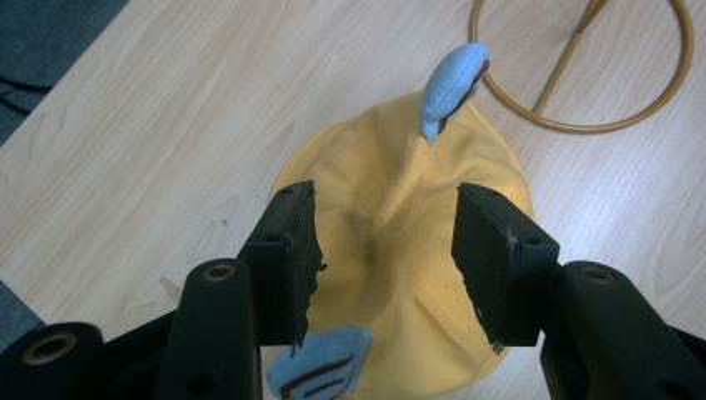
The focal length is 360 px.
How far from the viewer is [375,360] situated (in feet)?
0.478

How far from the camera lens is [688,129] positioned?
0.256 metres

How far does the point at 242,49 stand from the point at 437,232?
239 mm

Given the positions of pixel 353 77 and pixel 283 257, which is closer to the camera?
pixel 283 257

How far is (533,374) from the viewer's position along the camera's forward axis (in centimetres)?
23.6

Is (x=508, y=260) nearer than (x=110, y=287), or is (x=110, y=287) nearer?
(x=508, y=260)

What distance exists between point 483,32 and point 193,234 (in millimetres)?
275

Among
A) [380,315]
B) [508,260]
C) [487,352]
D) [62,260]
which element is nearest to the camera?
[508,260]

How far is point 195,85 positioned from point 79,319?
0.666ft

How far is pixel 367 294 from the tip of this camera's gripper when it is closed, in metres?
0.048

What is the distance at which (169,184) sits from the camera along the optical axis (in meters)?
0.286

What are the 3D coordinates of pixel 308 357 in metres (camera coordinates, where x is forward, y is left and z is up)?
(0.125, 0.015, -0.055)

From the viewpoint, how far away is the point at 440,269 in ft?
0.524

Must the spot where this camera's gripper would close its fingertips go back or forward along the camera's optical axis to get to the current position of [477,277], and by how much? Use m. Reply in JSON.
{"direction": "back", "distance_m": 0.020}

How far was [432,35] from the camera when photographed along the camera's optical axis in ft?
0.945

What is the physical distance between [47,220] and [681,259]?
471 mm

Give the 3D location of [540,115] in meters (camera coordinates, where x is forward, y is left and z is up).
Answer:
(0.265, -0.138, 0.062)

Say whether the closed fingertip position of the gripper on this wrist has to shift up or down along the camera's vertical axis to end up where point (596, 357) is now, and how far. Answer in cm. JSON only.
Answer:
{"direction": "down", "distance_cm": 1.7}

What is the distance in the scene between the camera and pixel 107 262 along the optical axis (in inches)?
10.98

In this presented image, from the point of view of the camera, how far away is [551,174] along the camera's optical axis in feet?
0.850

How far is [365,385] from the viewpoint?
6.03 inches

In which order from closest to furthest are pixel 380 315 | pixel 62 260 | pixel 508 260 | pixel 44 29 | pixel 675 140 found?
pixel 508 260 < pixel 380 315 < pixel 675 140 < pixel 62 260 < pixel 44 29

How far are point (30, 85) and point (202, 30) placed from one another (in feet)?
3.696

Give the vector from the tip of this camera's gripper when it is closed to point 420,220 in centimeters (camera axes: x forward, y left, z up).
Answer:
(4.1, -1.9, -0.1)

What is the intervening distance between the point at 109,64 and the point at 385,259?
312mm

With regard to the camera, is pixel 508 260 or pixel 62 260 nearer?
pixel 508 260

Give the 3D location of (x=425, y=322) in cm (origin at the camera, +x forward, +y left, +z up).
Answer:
(16.1, -3.2, -5.4)
